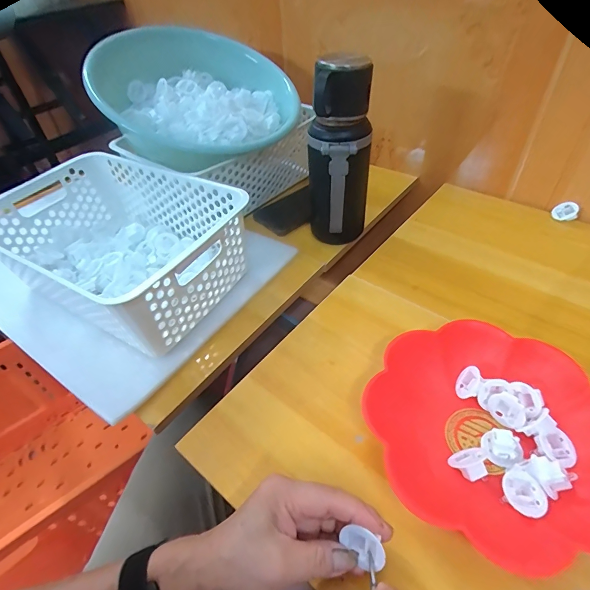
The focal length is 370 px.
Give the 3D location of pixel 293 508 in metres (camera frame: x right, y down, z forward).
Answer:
(-0.001, 0.146, 0.253)

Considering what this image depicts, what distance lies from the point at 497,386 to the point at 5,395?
904 mm

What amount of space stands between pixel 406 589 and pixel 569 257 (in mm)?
468

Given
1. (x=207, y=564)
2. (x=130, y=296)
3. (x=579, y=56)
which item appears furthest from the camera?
(x=579, y=56)

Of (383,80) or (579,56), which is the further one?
(383,80)

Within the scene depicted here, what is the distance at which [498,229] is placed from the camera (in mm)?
565

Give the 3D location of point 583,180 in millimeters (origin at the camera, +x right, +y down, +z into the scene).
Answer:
(413, -164, 528)

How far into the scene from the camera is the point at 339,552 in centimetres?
25.6

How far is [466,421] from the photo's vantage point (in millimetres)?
347

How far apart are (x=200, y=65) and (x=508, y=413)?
69.4cm

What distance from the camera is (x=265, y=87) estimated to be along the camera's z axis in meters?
0.652

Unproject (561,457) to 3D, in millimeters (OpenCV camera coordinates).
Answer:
(222, 135, 307)

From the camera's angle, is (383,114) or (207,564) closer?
(207,564)

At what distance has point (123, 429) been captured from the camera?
0.865 metres

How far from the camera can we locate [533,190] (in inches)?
22.68

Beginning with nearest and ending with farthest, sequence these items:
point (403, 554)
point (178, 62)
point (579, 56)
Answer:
1. point (403, 554)
2. point (579, 56)
3. point (178, 62)

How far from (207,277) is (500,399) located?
320 mm

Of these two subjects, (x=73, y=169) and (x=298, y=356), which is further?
(x=73, y=169)

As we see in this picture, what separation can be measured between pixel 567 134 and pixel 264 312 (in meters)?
0.483

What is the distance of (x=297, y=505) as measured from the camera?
0.831 ft

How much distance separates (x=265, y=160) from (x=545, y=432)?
0.491 metres

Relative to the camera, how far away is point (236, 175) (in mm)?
544

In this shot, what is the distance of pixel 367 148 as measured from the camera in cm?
46.7
